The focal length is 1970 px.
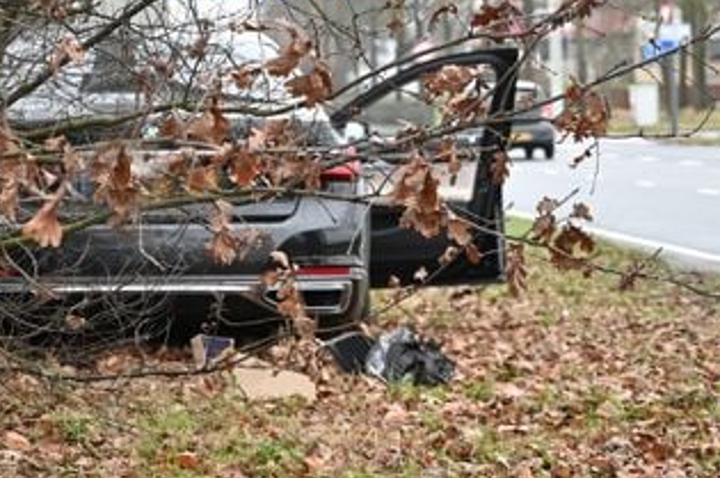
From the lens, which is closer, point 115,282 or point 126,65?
point 126,65

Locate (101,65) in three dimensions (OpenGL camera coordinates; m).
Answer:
(-0.87, 0.58, -6.58)

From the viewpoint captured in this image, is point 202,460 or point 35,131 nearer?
point 35,131

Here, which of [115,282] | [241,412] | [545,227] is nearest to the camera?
[545,227]

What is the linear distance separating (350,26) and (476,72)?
897 mm

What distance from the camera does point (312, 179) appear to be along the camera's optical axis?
496 centimetres

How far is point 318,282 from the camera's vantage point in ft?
32.6

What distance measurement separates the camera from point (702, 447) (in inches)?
298

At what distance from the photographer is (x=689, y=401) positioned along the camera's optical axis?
8670 mm

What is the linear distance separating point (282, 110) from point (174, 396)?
4361 mm

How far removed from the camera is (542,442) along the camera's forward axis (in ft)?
25.9

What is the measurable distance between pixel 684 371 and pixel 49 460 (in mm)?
3349

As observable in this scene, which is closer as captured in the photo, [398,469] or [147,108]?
[147,108]

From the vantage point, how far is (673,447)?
7666 millimetres

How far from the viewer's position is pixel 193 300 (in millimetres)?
9801

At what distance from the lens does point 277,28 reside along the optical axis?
502 centimetres

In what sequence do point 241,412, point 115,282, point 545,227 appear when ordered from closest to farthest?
point 545,227 < point 115,282 < point 241,412

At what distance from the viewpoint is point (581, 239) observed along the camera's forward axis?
16.5 feet

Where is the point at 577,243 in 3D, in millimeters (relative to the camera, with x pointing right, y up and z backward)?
(553, -11, -5061)

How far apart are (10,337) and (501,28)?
2450 mm

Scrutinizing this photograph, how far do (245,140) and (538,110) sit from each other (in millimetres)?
951

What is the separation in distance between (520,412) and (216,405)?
1399 mm

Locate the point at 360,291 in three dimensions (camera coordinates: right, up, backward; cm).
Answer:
(0, -27, -1008)
